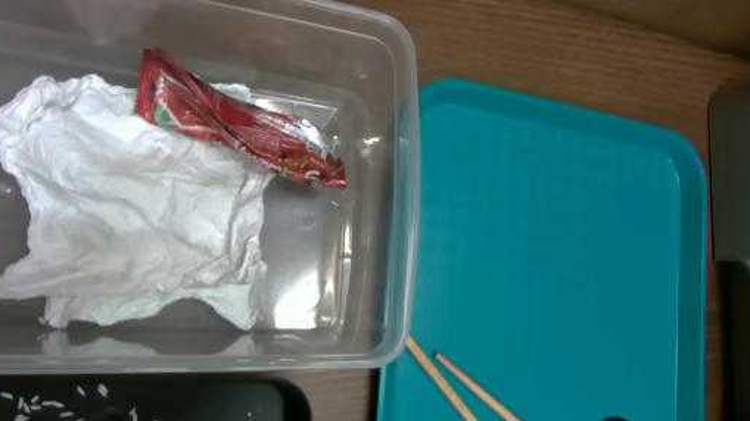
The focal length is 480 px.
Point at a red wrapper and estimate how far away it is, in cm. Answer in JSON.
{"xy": [180, 103], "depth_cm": 28.2}
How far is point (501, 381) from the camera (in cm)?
37.3
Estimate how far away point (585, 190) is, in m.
0.412
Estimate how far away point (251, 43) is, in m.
0.289
